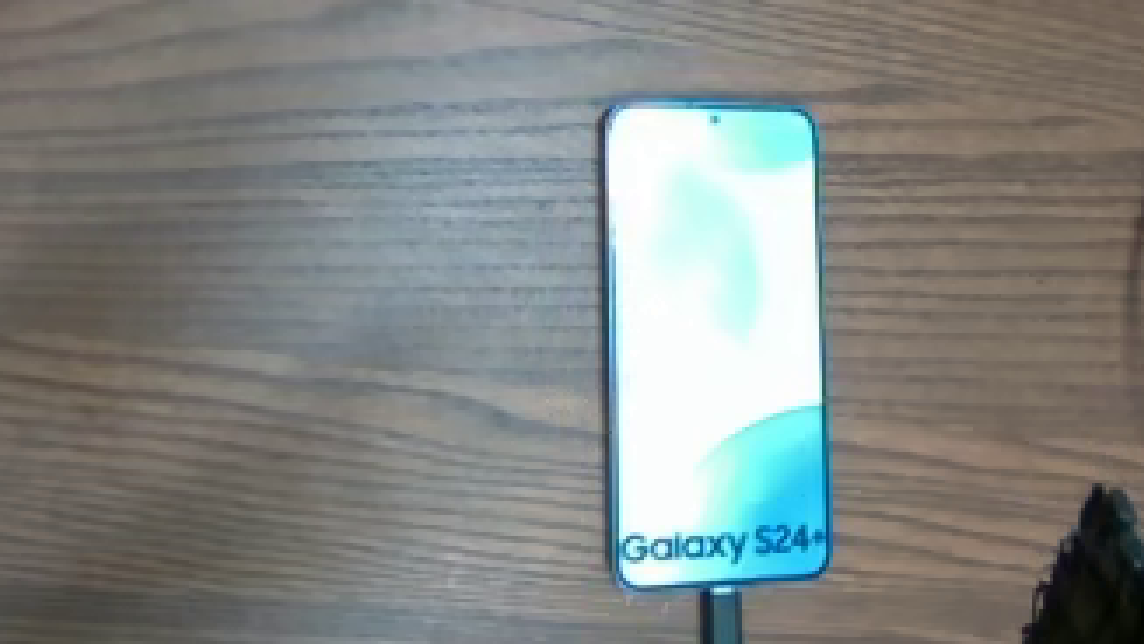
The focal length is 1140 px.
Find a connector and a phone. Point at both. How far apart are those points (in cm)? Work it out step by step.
Connector: pixel (725, 628), depth ≈ 36.6 cm
Phone: pixel (718, 348), depth ≈ 37.4 cm
Difference in the image plane ≈ 8.9 cm
Depth difference = 37.4 - 36.6 = 0.8 cm
Straight-line distance = sqrt(difference in the image plane^2 + depth difference^2) = sqrt(8.9^2 + 0.8^2) = 8.9 cm
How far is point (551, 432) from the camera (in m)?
0.367
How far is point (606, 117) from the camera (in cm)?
37.8
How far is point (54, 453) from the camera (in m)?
0.333
